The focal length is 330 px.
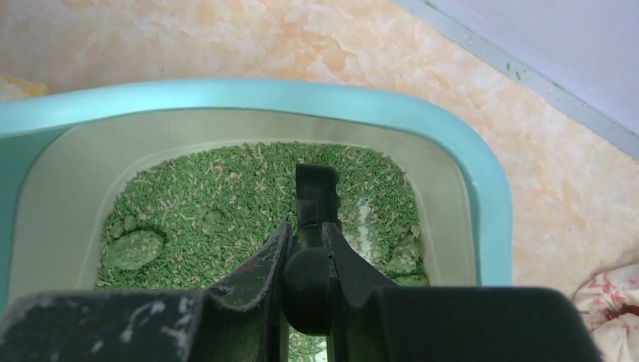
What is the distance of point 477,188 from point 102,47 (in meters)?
0.368

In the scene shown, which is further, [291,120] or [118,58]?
[118,58]

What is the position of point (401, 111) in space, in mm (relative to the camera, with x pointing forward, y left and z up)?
(142, -35, 31)

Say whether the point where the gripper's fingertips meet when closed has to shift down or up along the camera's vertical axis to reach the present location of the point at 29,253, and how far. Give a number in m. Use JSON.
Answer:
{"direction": "down", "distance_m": 0.029}

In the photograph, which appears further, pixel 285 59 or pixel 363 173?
pixel 285 59

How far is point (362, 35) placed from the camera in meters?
0.324

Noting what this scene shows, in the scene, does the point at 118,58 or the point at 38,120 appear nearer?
the point at 38,120

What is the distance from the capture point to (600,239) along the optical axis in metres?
0.304

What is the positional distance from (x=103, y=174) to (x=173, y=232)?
76 mm

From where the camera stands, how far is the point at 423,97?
31.7 centimetres

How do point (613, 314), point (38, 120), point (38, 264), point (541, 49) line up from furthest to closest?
point (541, 49), point (613, 314), point (38, 264), point (38, 120)

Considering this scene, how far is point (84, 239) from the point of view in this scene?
0.899 ft

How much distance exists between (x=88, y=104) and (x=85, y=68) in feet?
0.746

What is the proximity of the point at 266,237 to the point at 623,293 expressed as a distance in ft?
1.039

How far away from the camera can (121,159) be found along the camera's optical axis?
279mm

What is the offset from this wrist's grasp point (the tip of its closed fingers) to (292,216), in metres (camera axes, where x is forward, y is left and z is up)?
(0.150, 0.021, -0.010)

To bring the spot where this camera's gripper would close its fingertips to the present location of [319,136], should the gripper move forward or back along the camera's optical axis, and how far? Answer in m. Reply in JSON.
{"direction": "forward", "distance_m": 0.141}

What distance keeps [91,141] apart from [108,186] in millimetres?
62

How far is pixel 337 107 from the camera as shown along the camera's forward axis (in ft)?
0.494

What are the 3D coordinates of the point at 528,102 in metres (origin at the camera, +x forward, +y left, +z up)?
(0.316, -0.205, 0.079)

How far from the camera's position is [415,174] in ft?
0.927

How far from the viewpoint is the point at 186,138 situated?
285 millimetres

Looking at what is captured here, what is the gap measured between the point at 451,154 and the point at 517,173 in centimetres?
22.7

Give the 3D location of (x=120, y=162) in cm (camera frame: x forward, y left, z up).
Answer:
(28.0, 17.3, 1.8)

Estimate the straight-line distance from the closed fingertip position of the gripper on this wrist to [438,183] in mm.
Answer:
137

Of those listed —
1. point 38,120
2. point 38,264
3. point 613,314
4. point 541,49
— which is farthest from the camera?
point 541,49

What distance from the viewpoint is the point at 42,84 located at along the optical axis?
0.311m
